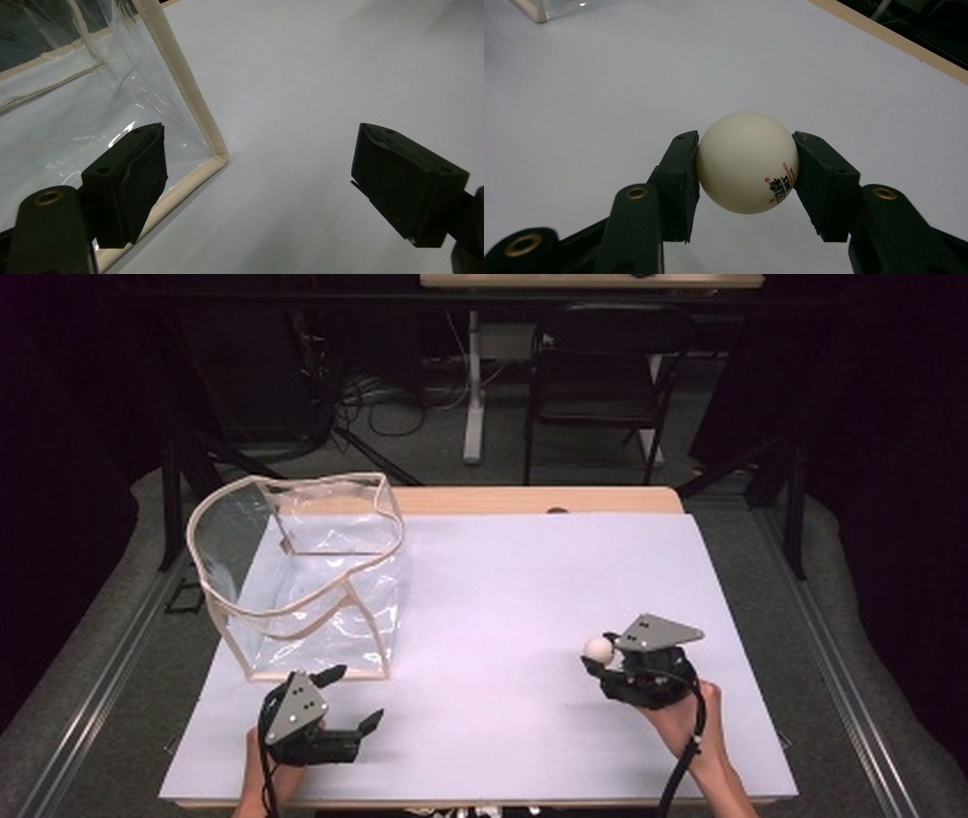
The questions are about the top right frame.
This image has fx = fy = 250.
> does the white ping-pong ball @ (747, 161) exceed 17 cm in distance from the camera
No.
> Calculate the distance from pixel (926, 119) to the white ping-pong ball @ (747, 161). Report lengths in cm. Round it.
29 cm.
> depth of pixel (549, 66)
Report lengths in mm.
241 mm.
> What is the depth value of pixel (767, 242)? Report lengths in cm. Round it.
18 cm.
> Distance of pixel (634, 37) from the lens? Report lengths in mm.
282 mm.
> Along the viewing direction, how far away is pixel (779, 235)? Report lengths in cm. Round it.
18 cm.
